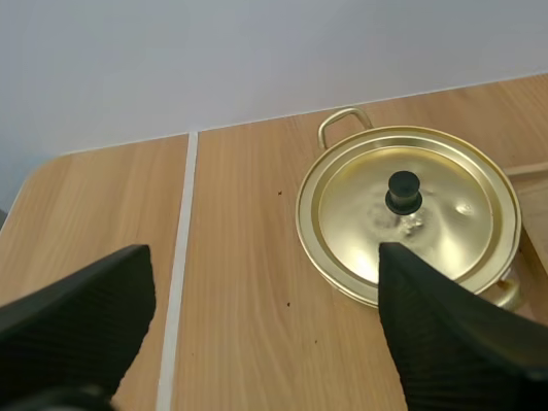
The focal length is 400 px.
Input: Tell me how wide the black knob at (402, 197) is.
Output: 2.3 cm
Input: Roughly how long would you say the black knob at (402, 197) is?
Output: 3.4 cm
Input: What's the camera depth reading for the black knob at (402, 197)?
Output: 28.8 cm
